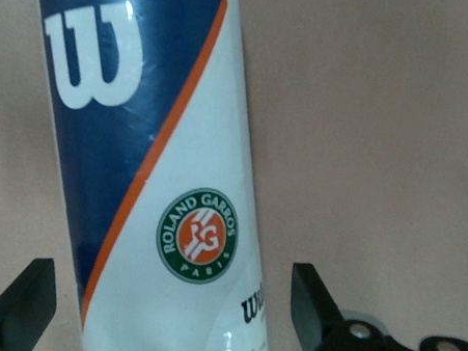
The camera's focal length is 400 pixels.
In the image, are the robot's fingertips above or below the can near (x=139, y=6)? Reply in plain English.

The robot's fingertips appear below the can near (x=139, y=6) in the image.

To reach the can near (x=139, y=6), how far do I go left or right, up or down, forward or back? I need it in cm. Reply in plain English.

In the tool frame, the can near (x=139, y=6) is offset from the fingertips by 0.7 centimetres to the left, 10.3 centimetres up and 3.7 centimetres back.

